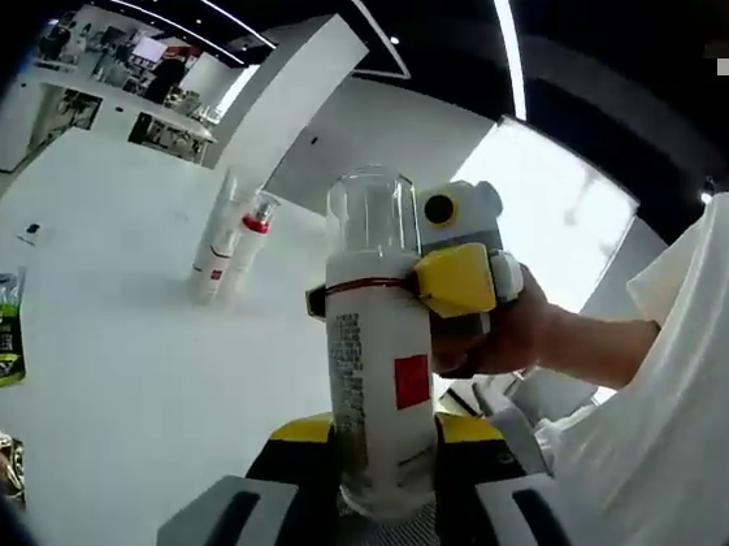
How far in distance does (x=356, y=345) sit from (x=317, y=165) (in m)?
3.54

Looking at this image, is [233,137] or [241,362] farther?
[233,137]

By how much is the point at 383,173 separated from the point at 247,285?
0.43m

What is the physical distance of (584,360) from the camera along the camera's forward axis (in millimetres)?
168

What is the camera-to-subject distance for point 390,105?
2.99 metres

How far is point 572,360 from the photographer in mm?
173

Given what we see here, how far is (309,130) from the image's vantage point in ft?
11.24

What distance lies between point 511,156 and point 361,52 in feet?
6.66

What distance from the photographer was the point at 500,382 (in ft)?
6.35

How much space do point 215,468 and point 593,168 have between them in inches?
129.93

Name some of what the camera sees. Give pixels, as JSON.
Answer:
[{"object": "white table", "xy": [124, 350]}]

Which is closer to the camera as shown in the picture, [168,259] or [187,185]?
[168,259]

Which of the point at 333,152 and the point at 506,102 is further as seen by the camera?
the point at 333,152

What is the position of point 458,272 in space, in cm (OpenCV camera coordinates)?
(3.2, 0.0, 9.0)

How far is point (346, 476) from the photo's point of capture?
3.21 inches

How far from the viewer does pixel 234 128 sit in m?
2.25

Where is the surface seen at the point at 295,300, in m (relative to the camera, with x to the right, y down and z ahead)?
(-0.135, 0.054, 0.525)

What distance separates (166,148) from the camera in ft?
9.44
